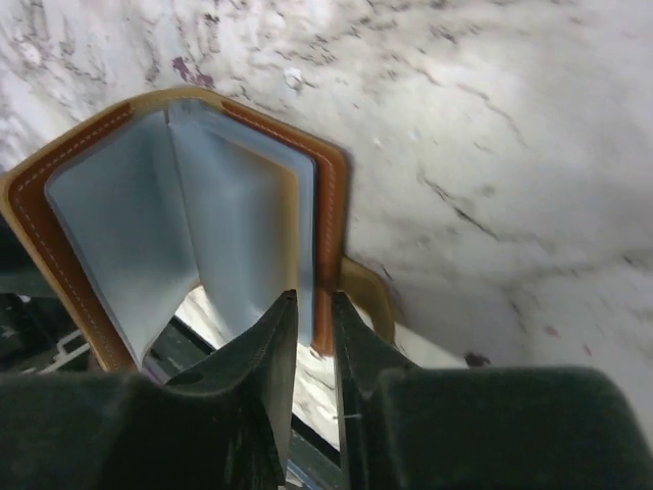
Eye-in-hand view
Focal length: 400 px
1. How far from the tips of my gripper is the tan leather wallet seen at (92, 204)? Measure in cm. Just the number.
9
